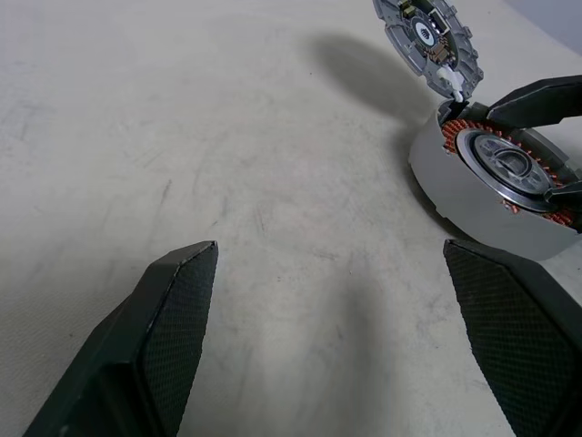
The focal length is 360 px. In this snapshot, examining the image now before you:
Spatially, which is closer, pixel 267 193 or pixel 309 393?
pixel 309 393

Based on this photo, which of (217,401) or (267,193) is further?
(267,193)

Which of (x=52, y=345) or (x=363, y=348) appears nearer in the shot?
(x=52, y=345)

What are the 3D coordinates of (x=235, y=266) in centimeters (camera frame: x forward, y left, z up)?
(11.5, 1.7, -1.5)

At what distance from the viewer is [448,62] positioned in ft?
0.617

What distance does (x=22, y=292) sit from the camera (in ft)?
0.297

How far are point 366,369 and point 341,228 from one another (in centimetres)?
5.3

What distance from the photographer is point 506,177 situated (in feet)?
0.501

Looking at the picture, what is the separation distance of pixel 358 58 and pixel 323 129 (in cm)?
9.6

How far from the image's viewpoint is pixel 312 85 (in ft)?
0.655

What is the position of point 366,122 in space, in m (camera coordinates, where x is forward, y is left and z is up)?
(0.193, -0.040, 0.053)

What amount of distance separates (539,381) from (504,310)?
0.046 ft

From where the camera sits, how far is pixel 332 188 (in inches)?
5.99

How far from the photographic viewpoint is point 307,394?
0.096 metres

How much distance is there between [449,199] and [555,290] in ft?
0.290

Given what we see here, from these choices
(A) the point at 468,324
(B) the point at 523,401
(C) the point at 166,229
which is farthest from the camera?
(C) the point at 166,229

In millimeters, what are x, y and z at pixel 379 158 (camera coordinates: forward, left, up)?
(176, -43, 30)

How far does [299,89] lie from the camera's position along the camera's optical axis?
19.3cm

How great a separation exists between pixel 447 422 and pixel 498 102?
0.526 ft

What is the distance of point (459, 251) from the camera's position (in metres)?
0.094

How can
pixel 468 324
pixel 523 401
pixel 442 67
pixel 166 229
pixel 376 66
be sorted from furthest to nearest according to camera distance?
pixel 376 66, pixel 442 67, pixel 166 229, pixel 468 324, pixel 523 401

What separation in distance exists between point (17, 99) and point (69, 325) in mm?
96

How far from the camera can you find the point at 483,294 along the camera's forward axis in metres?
0.081
